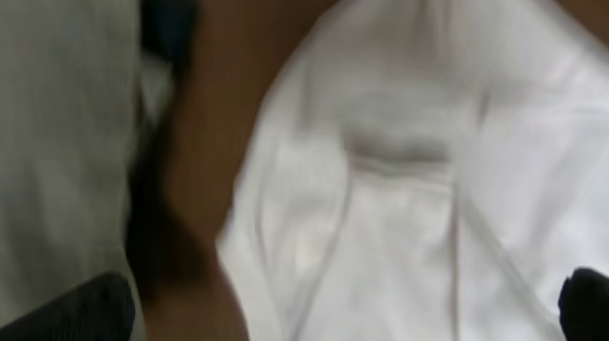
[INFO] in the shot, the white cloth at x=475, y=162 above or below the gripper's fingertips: above
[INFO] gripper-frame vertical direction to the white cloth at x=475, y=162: down
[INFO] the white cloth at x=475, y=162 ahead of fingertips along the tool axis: 176 mm
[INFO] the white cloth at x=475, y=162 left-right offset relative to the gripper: 81 mm to the right
